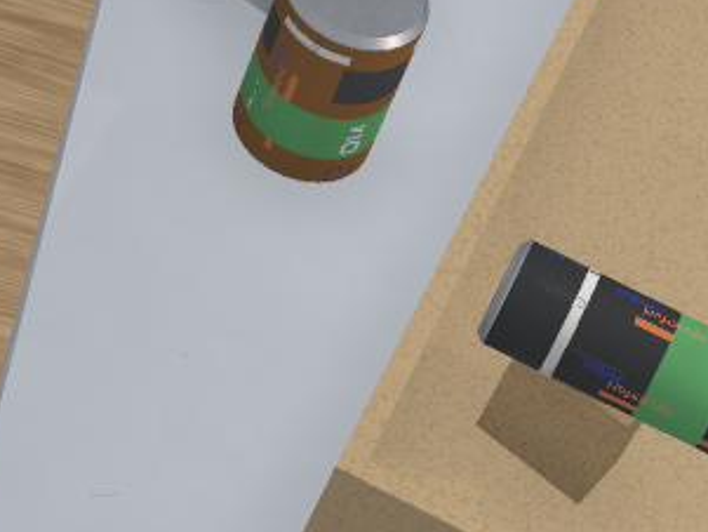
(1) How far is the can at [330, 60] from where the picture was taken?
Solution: That's 1.4 metres.
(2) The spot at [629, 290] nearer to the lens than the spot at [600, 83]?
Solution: yes
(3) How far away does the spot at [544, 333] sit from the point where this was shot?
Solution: Maybe 1.3 metres.
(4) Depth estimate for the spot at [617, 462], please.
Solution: Maybe 1.4 metres.
